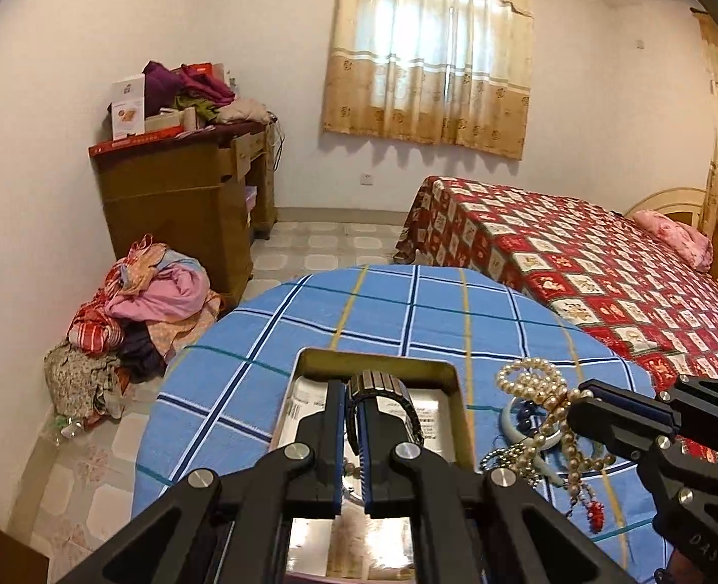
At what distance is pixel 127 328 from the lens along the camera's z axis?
0.887 metres

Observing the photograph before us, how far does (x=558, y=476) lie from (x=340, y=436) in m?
0.266

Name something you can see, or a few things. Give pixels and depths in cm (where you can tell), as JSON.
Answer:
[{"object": "silver wristwatch", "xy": [379, 386], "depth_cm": 10.9}, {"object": "small red charm", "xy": [595, 512]}, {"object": "wooden desk", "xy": [177, 199], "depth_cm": 99.6}, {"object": "red quilt", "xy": [597, 275], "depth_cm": 59.7}, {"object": "pale bangle", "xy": [506, 419]}, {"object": "blue plaid table", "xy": [395, 310], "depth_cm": 40.8}]

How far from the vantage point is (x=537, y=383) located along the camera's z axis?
12.9 cm

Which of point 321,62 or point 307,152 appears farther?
point 307,152

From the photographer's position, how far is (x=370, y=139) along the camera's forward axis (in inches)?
79.26

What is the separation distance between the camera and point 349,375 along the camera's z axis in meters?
0.296

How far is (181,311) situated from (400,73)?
75.78 inches

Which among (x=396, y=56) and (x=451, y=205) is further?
(x=396, y=56)

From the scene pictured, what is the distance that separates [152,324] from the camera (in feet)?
2.993

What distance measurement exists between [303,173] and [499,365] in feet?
6.885

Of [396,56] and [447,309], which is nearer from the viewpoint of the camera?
[447,309]

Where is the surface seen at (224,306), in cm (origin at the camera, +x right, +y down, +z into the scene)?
(-57.9, 5.8, 125.1)

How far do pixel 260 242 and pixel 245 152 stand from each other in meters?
0.894

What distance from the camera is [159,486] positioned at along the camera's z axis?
173 mm

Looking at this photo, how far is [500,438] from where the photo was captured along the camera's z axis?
25.6 cm

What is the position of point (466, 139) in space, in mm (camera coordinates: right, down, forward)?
(764, -1079, 1915)

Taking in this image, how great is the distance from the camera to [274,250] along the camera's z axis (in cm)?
188.0
